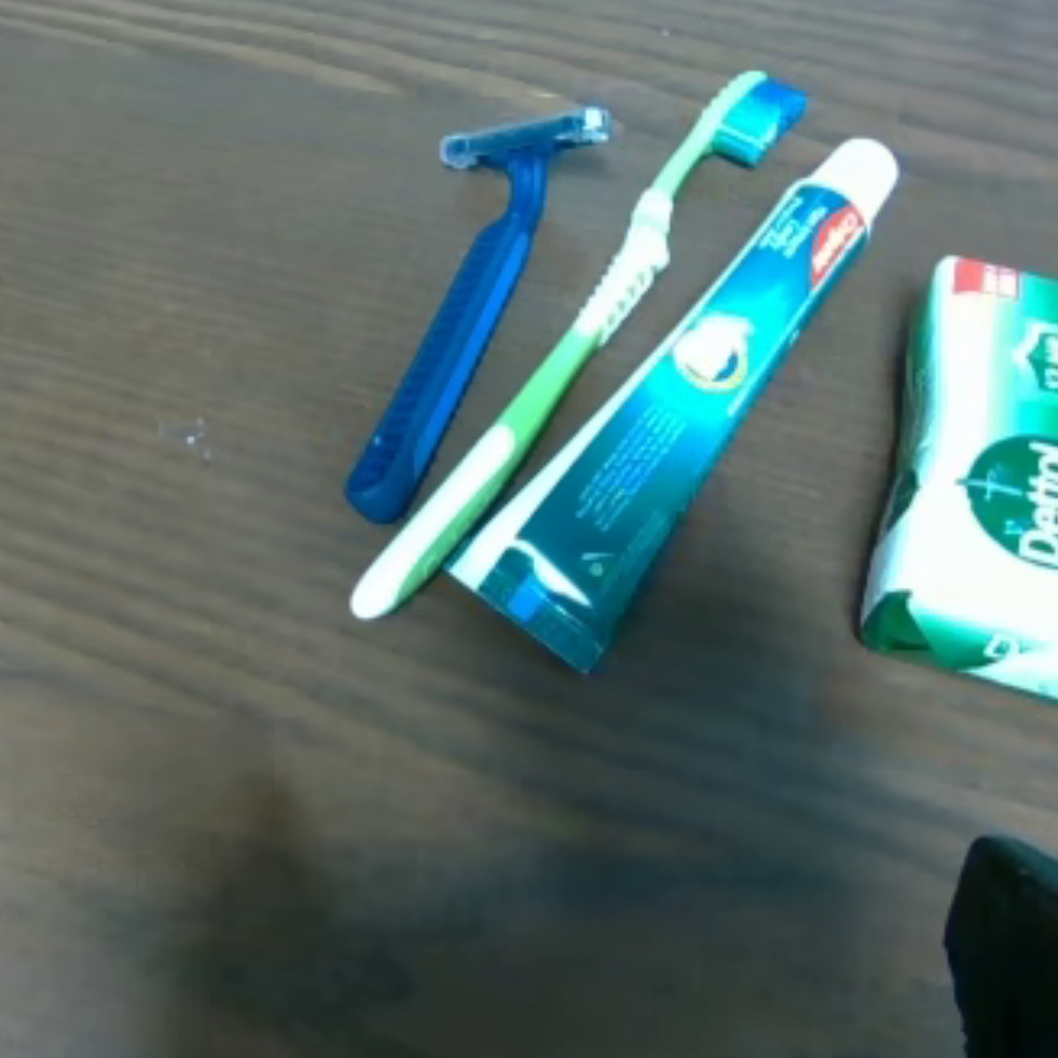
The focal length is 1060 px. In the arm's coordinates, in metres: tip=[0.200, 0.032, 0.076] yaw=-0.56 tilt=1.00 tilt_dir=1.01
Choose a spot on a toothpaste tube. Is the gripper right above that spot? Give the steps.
Toothpaste tube: pixel (558, 558)
Spot straight below the gripper: (417, 1017)
Offset right in the image: about 0.026 m
Offset up in the image: about 0.078 m
Image right, in the arm's axes = (cos(yaw), sin(yaw)) = (cos(-0.56), sin(-0.56)) = (0.847, -0.531)
Image up, in the arm's axes = (-sin(yaw), cos(yaw)) = (0.531, 0.847)
Move = offset right * image right + offset up * image up = 0.026 * (0.847, -0.531) + 0.078 * (0.531, 0.847) = (0.063, 0.052) m
Target = tip + move = (0.200, 0.032) + (0.063, 0.052) = (0.263, 0.084) m
Length of the move = sqrt(0.063^2 + 0.052^2) = 0.082 m
Lined up (within 0.02 m)? 0.082 >= 0.02, so no
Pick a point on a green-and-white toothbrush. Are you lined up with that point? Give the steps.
Green-and-white toothbrush: pixel (752, 114)
Spot straight below the gripper: (417, 1017)
Offset right in the image: about 0.083 m
Offset up in the image: about 0.208 m
Image right, in the arm's axes = (cos(yaw), sin(yaw)) = (cos(-0.56), sin(-0.56)) = (0.847, -0.531)
Image up, in the arm's axes = (-sin(yaw), cos(yaw)) = (0.531, 0.847)
Move = offset right * image right + offset up * image up = 0.083 * (0.847, -0.531) + 0.208 * (0.531, 0.847) = (0.181, 0.132) m
Target = tip + move = (0.200, 0.032) + (0.181, 0.132) = (0.381, 0.164) m
Length of the move = sqrt(0.181^2 + 0.132^2) = 0.224 m
Lined up (within 0.02 m)? 0.224 >= 0.02, so no
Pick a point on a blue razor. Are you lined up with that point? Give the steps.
Blue razor: pixel (516, 147)
Spot straight below the gripper: (417, 1017)
Offset right in the image: about 0.023 m
Offset up in the image: about 0.203 m
Image right, in the arm's axes = (cos(yaw), sin(yaw)) = (cos(-0.56), sin(-0.56)) = (0.847, -0.531)
Image up, in the arm's axes = (-sin(yaw), cos(yaw)) = (0.531, 0.847)
Move = offset right * image right + offset up * image up = 0.023 * (0.847, -0.531) + 0.203 * (0.531, 0.847) = (0.127, 0.160) m
Target = tip + move = (0.200, 0.032) + (0.127, 0.160) = (0.327, 0.192) m
Length of the move = sqrt(0.127^2 + 0.160^2) = 0.204 m
Lined up (within 0.02 m)? 0.204 >= 0.02, so no
